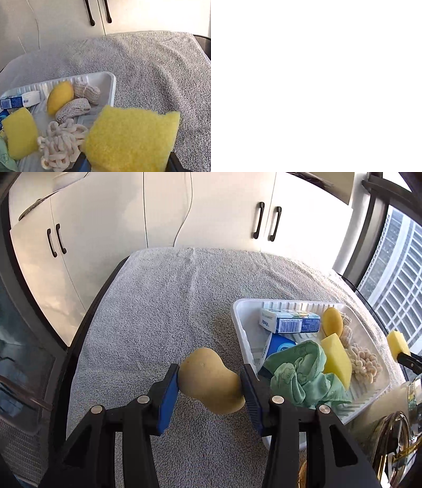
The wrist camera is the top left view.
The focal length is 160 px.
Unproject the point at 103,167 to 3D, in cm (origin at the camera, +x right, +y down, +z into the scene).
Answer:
(-0.2, 5.4, 9.7)

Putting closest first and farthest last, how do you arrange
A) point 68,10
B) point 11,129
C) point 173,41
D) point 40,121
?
point 11,129
point 40,121
point 173,41
point 68,10

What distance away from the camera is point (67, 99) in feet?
0.816

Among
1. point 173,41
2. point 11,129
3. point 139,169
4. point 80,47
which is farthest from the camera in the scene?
point 80,47

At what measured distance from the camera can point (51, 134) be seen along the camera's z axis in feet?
0.648

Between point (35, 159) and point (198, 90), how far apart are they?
27.9cm

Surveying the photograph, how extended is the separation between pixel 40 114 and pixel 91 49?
0.763 ft

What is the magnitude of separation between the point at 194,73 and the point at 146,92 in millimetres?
107

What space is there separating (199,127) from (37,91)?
28.6 cm

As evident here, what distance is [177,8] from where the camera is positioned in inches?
18.02

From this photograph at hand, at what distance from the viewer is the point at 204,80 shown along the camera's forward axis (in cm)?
24.6

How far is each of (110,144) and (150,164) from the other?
3.0 cm

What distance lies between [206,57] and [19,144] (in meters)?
0.402

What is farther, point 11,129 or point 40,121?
point 40,121

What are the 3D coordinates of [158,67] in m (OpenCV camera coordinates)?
(0.100, -0.038, 0.296)

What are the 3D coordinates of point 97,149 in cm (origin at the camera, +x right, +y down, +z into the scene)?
(-0.6, 4.3, 10.4)

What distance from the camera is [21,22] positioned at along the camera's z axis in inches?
22.50

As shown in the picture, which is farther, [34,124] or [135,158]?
[34,124]

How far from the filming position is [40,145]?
0.593 ft

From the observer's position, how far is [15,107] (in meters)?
0.257

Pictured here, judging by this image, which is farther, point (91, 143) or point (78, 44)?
point (78, 44)

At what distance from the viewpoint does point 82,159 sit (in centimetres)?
9.9

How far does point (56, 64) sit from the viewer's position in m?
0.415
